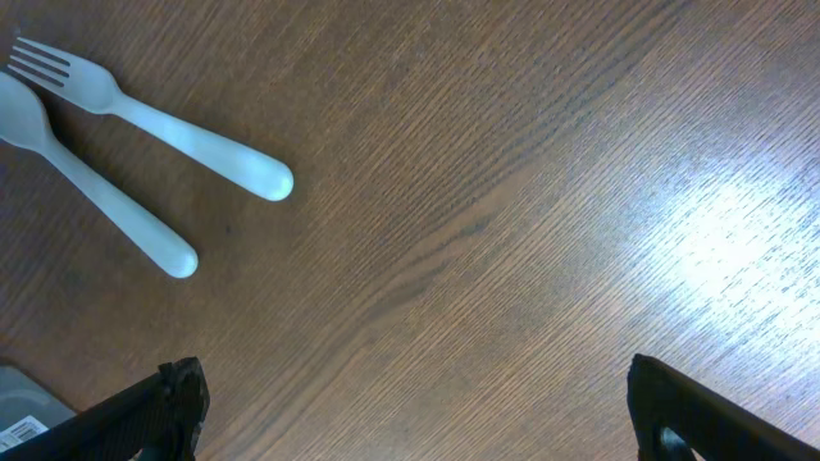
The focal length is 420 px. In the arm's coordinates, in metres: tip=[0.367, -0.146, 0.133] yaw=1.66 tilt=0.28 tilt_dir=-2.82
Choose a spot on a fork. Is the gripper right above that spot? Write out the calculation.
Fork: pixel (86, 87)
Where the gripper would land: (424, 252)
Error right in the picture ≈ -0.184 m
Error up in the picture ≈ 0.090 m
Picture right, in the arm's axes = (cos(yaw), sin(yaw)) = (cos(1.66), sin(1.66)) = (-0.089, 0.996)
Picture up, in the arm's axes = (-sin(yaw), cos(yaw)) = (-0.996, -0.089)
Move = error right × picture right + error up × picture up = -0.184 × (-0.089, 0.996) + 0.090 × (-0.996, -0.089) = (-0.073, -0.191) m
New position = tip + move = (0.367, -0.146) + (-0.073, -0.191) = (0.294, -0.337) m
Distance to move = √((-0.073)² + (-0.191)²) = 0.204 m
Lined up (within 0.02 m)? 0.204 ≥ 0.02, so no
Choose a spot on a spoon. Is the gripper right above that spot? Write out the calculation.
Spoon: pixel (27, 133)
Where the gripper would land: (424, 252)
Error right in the picture ≈ -0.221 m
Error up in the picture ≈ 0.065 m
Picture right, in the arm's axes = (cos(yaw), sin(yaw)) = (cos(1.66), sin(1.66)) = (-0.089, 0.996)
Picture up, in the arm's axes = (-sin(yaw), cos(yaw)) = (-0.996, -0.089)
Move = error right × picture right + error up × picture up = -0.221 × (-0.089, 0.996) + 0.065 × (-0.996, -0.089) = (-0.045, -0.226) m
New position = tip + move = (0.367, -0.146) + (-0.045, -0.226) = (0.322, -0.372) m
Distance to move = √((-0.045)² + (-0.226)²) = 0.230 m
Lined up (within 0.02 m)? 0.230 ≥ 0.02, so no
